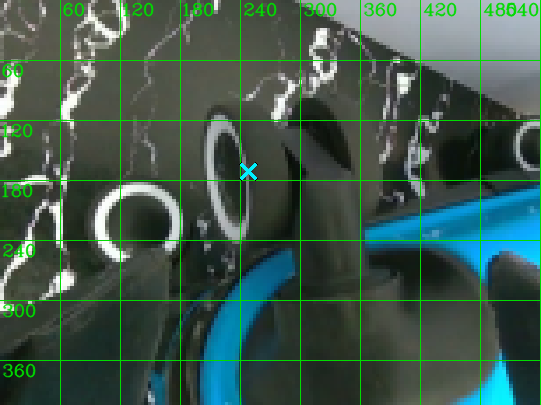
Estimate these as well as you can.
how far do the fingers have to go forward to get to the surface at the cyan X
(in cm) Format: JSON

{"answer_cm": 3.6}

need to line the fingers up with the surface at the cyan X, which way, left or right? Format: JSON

{"answer": "left"}

